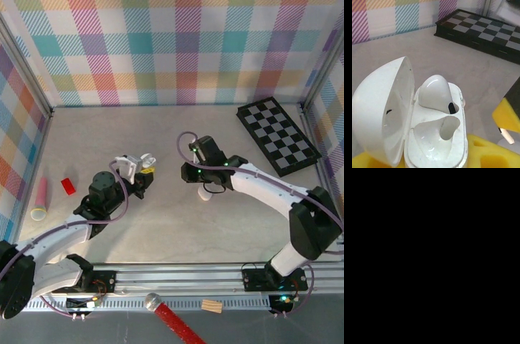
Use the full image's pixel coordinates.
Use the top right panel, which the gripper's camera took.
(1) Quick one: depth of the open white charging case at pixel column 434, row 153? Answer in a sentence.
Solution: It's about 62 millimeters away.
(2) Quick one: depth of point column 484, row 61? Answer in a sentence.
Solution: It's about 534 millimeters away.
(3) Quick one: depth of point column 436, row 140? Answer in a sentence.
Solution: It's about 66 millimeters away.
